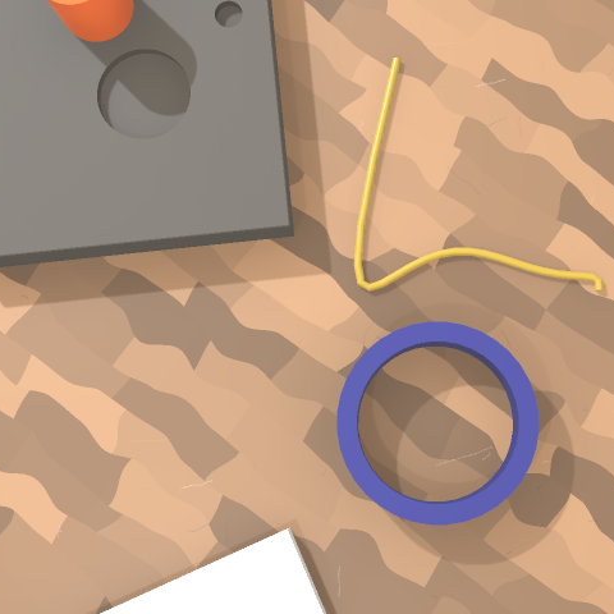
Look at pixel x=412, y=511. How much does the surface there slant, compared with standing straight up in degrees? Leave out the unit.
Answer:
90
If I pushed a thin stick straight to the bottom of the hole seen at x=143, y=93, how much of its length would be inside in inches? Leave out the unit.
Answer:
0.2
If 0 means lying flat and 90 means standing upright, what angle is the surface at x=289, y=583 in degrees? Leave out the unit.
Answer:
0
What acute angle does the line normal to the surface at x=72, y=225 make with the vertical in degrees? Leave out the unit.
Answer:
0
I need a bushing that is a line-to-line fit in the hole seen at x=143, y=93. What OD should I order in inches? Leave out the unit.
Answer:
1.8
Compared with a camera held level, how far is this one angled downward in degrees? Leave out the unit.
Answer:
81
